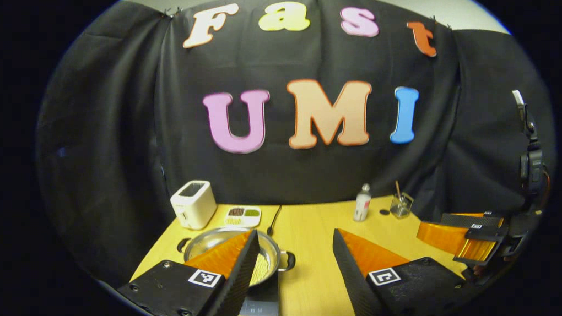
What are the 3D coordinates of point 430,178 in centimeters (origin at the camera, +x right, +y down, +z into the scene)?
(81.9, 13.5, 70.9)

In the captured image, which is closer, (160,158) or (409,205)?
(409,205)

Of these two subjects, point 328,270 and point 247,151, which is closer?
point 328,270

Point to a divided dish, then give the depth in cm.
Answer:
[243, 217], 69.8 cm

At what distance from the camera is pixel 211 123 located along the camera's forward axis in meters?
0.718

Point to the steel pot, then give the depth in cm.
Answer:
(269,258), 41.5 cm

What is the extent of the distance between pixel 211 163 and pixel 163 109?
1.327ft

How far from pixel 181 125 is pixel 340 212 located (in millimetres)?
853

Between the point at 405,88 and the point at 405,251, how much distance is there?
0.746 metres

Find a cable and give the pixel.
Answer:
[273, 219]

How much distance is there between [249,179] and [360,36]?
2.887 feet

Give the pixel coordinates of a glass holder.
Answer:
[400,205]

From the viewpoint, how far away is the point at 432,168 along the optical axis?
0.679 metres

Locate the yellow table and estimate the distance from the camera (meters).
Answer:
(316, 283), 0.362 meters

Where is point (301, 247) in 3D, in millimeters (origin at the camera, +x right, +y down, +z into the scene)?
(62, 344, 523)

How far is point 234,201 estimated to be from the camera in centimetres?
83.4

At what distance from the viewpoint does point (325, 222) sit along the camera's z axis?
651 millimetres

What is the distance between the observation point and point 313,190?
77.5cm

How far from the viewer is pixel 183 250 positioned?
1.564ft

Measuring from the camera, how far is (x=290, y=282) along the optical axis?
0.376 meters

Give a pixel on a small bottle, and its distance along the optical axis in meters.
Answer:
(363,202), 0.595 meters

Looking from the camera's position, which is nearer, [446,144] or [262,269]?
[262,269]

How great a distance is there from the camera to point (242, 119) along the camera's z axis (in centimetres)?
70.1
